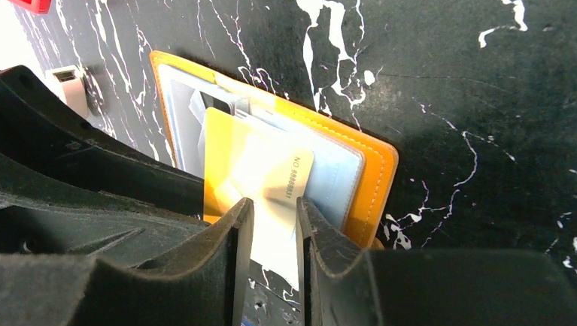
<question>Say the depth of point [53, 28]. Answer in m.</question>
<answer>Somewhere near 0.359 m.</answer>
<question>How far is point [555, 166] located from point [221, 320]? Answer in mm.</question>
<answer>My estimate is 92 mm.</answer>
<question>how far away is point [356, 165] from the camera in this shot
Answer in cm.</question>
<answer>It's about 11.8 cm away.</answer>
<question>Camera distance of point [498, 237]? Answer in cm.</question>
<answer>It's 9.6 cm away.</answer>
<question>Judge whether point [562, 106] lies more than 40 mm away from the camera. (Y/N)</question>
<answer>Y</answer>
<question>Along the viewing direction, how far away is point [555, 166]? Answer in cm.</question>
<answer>Somewhere near 7.9 cm.</answer>
